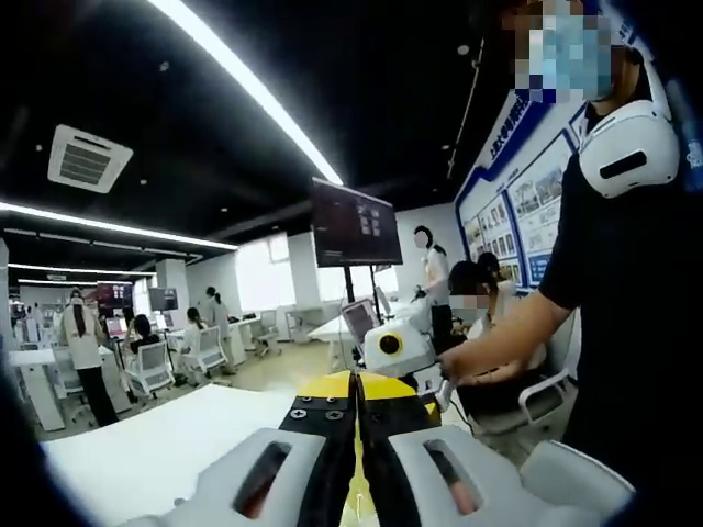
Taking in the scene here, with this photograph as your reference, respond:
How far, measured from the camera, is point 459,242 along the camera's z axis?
4.434 metres

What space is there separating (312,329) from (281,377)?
188.3cm

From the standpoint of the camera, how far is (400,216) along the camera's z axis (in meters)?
4.750

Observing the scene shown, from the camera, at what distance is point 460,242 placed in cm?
443.0

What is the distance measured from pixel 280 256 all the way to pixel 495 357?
544.2 centimetres

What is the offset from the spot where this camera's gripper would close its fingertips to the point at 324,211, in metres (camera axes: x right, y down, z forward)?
(-0.113, -0.243, 0.722)

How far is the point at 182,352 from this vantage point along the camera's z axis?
2319 mm

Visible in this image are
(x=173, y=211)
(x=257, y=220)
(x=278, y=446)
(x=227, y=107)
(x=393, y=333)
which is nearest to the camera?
(x=278, y=446)

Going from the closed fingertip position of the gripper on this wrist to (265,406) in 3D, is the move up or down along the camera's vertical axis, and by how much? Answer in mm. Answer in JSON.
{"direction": "down", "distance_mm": 506}

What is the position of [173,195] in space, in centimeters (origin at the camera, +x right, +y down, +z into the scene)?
(-262.7, -96.8, 248.0)

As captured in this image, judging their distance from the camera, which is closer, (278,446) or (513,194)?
(278,446)

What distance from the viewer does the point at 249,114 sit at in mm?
1710

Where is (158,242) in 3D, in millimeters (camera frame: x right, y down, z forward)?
(-4551, -490, 3930)

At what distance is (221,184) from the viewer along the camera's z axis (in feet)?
8.942

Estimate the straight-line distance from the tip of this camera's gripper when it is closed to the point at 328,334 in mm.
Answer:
2149

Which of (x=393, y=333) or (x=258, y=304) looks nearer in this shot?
(x=393, y=333)

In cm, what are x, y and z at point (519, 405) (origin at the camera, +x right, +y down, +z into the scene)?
(71.6, 62.4, 68.4)

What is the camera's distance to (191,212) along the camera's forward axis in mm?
3155

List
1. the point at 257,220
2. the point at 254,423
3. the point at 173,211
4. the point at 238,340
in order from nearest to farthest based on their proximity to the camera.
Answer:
the point at 254,423
the point at 173,211
the point at 238,340
the point at 257,220

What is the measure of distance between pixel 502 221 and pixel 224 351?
14.302ft

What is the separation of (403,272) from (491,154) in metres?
2.895

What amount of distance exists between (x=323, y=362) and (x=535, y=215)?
3.438 metres

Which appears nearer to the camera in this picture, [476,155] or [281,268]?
[476,155]

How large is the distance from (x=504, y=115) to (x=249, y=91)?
7.324ft

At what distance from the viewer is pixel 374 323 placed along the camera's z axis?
112.3 centimetres

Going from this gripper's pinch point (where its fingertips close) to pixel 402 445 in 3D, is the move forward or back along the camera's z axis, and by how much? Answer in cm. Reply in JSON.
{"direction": "back", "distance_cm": 7.5}

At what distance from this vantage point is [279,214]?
167.91 inches
